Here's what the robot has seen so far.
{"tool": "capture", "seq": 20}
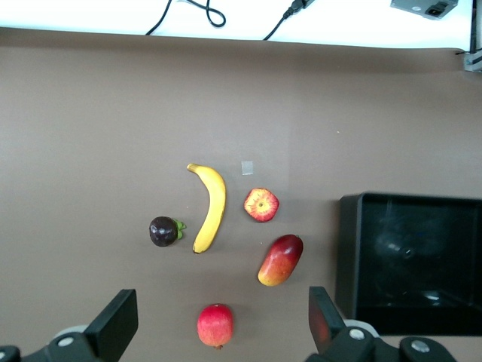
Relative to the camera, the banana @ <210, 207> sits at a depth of 61.2 cm.
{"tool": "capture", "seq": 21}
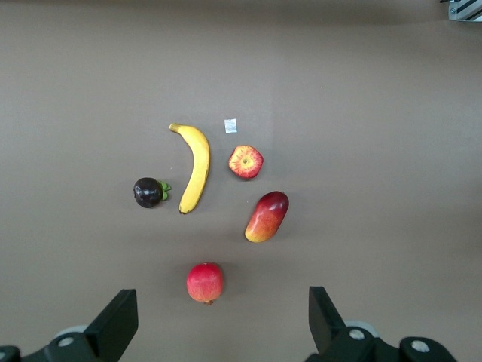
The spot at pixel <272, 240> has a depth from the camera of 65.6 cm.
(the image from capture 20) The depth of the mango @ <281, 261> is 59.1 cm.
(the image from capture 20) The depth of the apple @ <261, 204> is 58.3 cm.
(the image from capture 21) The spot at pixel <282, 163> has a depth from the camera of 64.5 cm.
